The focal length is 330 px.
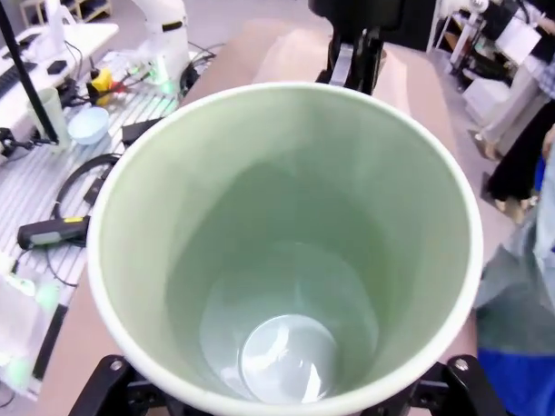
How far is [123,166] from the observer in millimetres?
91

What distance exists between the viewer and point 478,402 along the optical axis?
6.6 cm

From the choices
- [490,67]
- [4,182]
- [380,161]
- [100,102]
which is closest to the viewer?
[380,161]

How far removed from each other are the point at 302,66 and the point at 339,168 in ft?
2.27

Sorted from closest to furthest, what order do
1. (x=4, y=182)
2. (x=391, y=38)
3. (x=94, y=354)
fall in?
1. (x=391, y=38)
2. (x=94, y=354)
3. (x=4, y=182)

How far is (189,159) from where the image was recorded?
0.11 m

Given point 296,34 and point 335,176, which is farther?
point 296,34

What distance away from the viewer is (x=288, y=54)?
0.76 meters

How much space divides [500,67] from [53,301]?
317.0 centimetres

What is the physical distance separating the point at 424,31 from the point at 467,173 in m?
2.09

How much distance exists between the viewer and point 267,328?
174 millimetres

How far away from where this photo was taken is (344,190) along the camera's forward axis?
0.422ft

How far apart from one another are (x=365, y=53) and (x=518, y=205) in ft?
7.40

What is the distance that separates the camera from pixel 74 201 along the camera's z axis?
64.4 centimetres

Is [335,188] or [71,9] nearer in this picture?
[335,188]

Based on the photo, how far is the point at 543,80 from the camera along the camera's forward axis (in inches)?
46.26

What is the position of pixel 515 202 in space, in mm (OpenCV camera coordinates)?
(1617, -51, 1834)

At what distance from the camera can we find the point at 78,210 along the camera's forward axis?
633 millimetres

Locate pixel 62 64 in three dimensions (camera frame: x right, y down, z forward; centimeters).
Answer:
(-68.3, -45.6, 81.8)

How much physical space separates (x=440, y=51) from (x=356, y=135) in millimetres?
3742

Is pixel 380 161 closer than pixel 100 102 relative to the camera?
Yes

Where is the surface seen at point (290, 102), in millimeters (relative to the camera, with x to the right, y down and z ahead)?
(4, -38, 113)

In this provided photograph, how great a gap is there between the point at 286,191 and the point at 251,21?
949 millimetres
